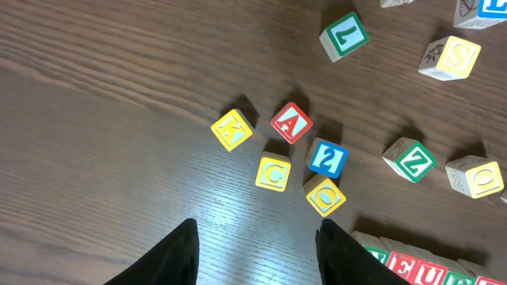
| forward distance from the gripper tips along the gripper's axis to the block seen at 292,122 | 0.156 metres |
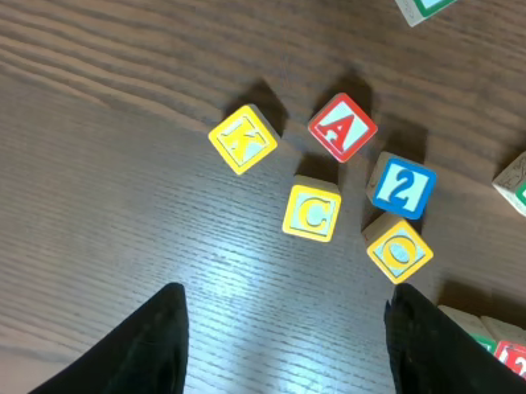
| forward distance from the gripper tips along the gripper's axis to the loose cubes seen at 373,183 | 0.156 metres |
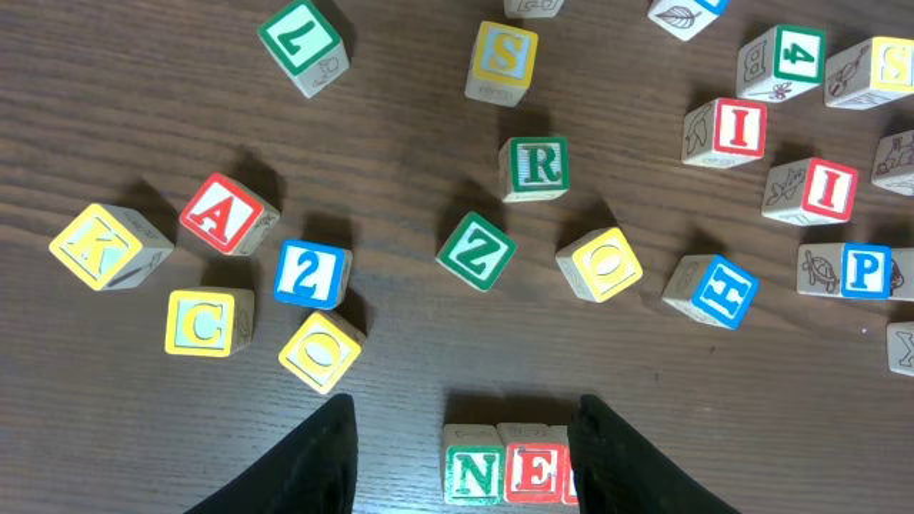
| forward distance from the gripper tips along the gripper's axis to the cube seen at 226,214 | 0.133 metres |
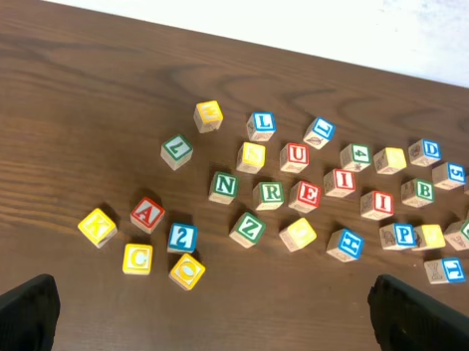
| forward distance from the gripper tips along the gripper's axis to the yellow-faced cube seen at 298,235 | 0.259 metres |
